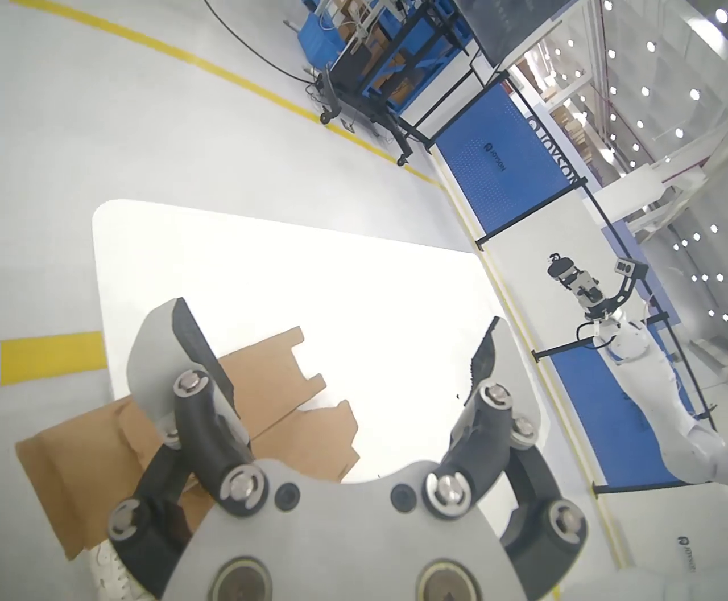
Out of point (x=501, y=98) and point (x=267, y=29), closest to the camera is point (x=267, y=29).
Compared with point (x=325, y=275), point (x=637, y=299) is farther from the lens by 191 cm.
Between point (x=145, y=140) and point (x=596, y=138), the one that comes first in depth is point (x=145, y=140).
